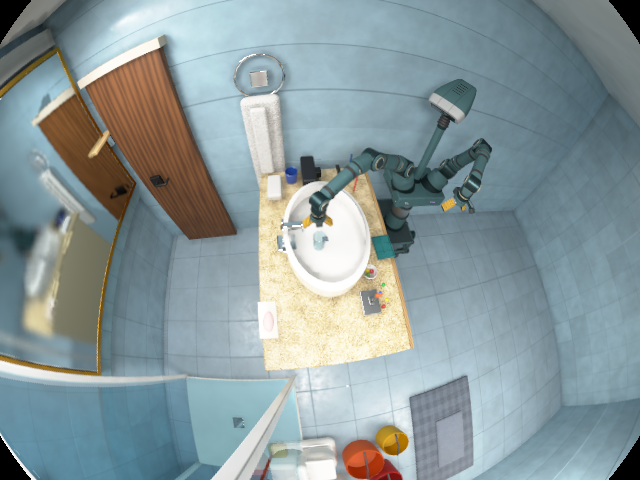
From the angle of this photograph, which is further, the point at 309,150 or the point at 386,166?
the point at 309,150

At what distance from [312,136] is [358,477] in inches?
106.96

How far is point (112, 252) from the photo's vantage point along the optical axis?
1082 mm

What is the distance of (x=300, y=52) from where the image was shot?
917 mm

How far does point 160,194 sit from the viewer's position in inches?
62.06

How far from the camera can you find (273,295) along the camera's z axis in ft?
3.86

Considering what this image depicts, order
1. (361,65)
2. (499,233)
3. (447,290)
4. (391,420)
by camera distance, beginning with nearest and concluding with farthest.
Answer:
(361,65) < (391,420) < (447,290) < (499,233)

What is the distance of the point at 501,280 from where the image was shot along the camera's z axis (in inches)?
87.17

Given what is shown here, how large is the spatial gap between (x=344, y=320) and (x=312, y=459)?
1184mm

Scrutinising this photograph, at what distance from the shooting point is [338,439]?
4.737 feet

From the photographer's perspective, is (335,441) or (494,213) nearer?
(335,441)

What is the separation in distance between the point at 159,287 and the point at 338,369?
1.93 metres

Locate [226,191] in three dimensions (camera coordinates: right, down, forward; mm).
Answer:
(-818, -424, 1833)

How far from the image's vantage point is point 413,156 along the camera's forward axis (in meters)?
1.72

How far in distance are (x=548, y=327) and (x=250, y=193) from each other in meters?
4.24

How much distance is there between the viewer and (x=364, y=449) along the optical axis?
48.17 inches

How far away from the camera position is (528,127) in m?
1.33

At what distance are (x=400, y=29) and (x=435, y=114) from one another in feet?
2.34

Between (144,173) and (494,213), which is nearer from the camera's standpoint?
(144,173)

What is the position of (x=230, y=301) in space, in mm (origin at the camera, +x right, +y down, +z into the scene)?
(-862, 592, 2009)

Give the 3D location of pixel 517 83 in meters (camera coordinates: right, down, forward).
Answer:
(1.531, -1.213, 0.960)

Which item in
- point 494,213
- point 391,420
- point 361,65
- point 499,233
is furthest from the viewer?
point 494,213

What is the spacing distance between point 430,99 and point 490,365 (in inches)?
103.31
